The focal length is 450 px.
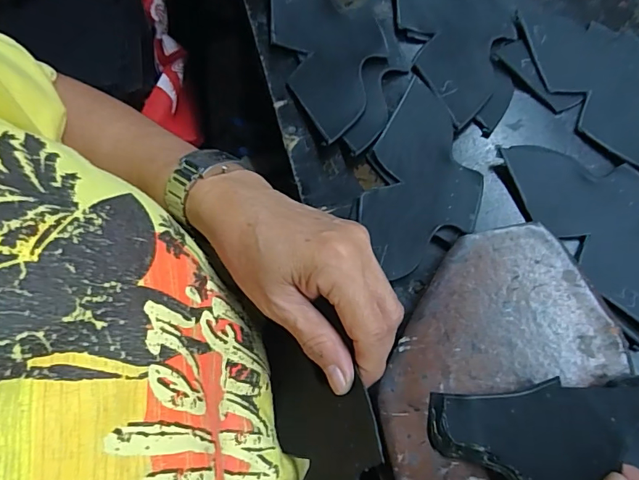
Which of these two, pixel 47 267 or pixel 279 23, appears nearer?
pixel 47 267

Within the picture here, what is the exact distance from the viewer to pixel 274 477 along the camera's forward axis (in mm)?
259

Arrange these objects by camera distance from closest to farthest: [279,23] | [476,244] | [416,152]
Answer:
[476,244] → [416,152] → [279,23]

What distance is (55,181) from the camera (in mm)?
219

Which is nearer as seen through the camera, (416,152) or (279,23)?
(416,152)

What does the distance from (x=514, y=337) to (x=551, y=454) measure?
0.079 metres

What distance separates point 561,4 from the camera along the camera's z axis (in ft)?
1.270

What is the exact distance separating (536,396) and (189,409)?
0.207m

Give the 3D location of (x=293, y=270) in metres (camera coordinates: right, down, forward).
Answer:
(-0.012, 0.016, 0.235)

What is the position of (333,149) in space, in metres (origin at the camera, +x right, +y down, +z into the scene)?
(0.014, -0.074, 0.378)

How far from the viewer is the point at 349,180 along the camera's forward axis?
14.58 inches

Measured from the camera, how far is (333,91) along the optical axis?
38.4 cm

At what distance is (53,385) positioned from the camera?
17.9 centimetres

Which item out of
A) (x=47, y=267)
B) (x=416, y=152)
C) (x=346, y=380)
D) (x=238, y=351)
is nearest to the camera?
(x=47, y=267)

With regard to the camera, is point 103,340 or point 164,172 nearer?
point 103,340

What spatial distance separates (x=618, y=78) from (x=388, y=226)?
230 millimetres

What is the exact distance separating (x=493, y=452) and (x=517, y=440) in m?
0.017

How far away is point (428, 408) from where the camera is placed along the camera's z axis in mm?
291

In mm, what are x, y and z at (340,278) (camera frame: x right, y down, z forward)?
(12, 20, 228)

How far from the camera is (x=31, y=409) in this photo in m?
0.171

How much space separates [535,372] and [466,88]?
0.235 meters

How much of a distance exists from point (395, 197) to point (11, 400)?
0.264 m

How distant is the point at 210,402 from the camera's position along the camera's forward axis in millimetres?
238
